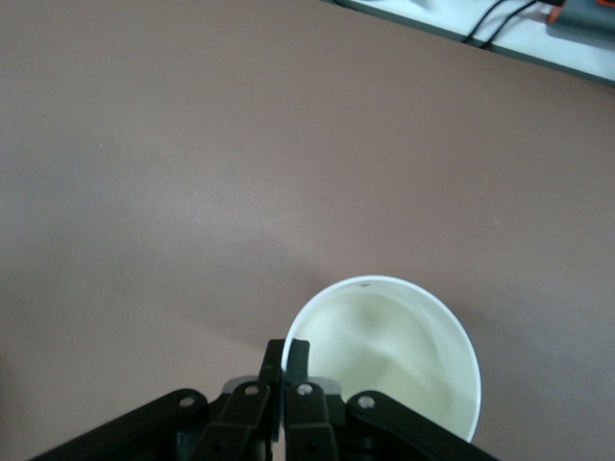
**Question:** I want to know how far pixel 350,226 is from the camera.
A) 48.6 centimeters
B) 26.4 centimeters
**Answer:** B

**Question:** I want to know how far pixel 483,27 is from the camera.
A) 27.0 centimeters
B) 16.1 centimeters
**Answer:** A

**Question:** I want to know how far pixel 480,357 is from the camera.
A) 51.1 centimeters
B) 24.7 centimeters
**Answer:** B

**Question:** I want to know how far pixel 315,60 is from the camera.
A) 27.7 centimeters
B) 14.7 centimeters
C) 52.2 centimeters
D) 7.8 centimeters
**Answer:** A

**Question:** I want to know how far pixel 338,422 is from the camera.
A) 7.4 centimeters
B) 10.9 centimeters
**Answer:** B

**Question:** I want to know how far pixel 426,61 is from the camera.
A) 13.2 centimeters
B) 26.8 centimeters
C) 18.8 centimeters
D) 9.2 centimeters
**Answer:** B

